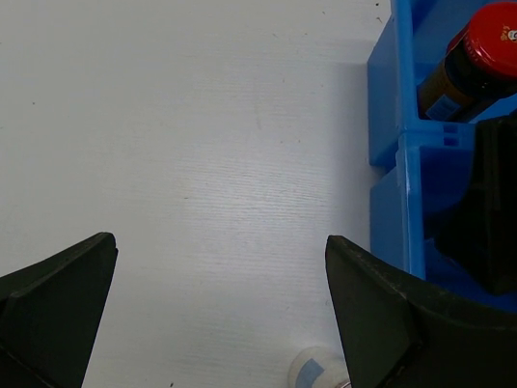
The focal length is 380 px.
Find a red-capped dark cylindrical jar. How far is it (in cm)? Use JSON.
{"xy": [497, 54], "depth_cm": 27.3}
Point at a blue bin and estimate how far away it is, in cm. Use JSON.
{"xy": [433, 4], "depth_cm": 34.2}
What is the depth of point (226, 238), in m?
0.379
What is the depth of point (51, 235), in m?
0.381
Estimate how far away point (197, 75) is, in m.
0.423
